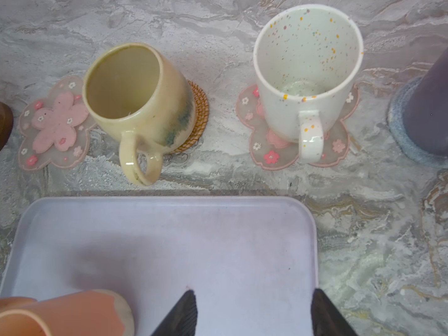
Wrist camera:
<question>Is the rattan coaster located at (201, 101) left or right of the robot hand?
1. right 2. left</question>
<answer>2</answer>
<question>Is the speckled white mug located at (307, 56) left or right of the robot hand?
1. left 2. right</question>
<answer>2</answer>
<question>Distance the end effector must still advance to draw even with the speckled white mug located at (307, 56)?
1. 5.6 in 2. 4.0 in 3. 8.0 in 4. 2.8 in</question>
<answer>3</answer>
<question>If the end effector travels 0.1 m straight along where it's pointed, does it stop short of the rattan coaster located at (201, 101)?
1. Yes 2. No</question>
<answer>1</answer>
